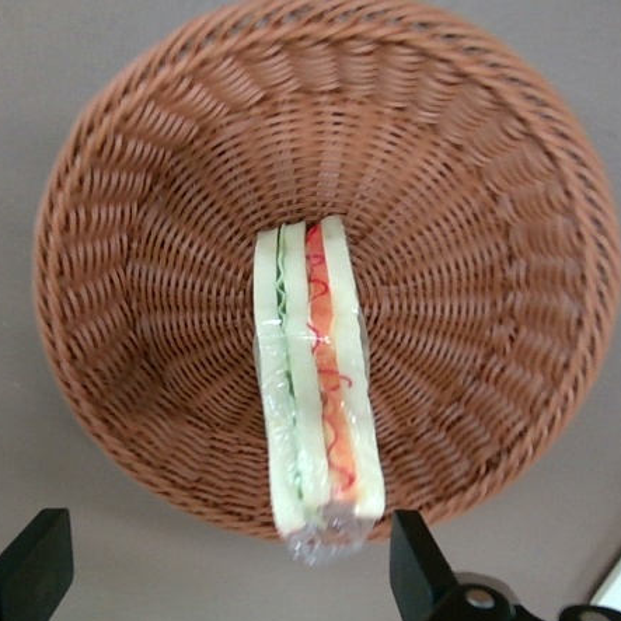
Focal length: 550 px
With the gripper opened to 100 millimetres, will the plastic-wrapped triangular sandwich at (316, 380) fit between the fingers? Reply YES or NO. YES
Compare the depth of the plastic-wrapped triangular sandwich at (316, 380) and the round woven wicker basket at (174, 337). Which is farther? The round woven wicker basket
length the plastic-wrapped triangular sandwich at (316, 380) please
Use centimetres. 16.0 centimetres
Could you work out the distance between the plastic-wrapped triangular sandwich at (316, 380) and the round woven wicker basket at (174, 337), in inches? 4.5 inches
